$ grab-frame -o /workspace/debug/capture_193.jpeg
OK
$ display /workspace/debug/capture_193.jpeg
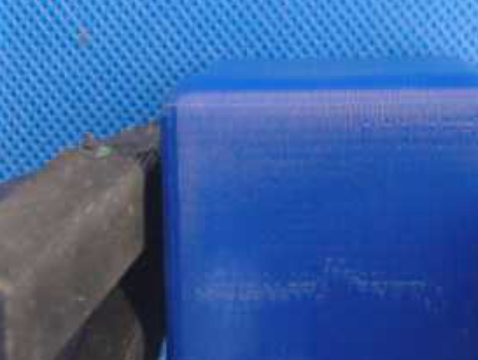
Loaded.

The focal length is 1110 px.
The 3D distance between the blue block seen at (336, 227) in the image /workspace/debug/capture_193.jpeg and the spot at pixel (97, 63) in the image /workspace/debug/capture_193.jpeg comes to 5.9 cm.
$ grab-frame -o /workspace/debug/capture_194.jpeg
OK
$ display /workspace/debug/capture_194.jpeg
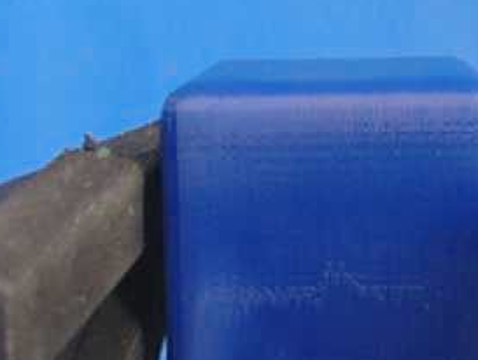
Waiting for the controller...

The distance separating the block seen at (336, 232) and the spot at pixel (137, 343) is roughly 2.9 cm.
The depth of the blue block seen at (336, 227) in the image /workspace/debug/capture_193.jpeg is 13.2 cm.
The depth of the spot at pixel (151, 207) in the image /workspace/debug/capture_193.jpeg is 14.4 cm.
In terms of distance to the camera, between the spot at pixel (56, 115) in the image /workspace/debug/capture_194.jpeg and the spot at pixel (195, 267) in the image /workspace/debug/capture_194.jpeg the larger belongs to the spot at pixel (56, 115) in the image /workspace/debug/capture_194.jpeg.
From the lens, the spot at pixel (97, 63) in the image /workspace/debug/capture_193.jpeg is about 17.4 cm away.
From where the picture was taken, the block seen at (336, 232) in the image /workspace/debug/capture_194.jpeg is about 13.0 cm away.
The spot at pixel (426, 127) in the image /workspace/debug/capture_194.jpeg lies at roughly 12.7 cm from the camera.
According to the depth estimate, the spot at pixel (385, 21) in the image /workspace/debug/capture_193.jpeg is 17.1 cm from the camera.
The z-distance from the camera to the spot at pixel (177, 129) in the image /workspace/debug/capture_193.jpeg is 13.1 cm.
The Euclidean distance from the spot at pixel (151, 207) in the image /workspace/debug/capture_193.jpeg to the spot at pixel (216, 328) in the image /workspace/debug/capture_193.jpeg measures 1.9 cm.
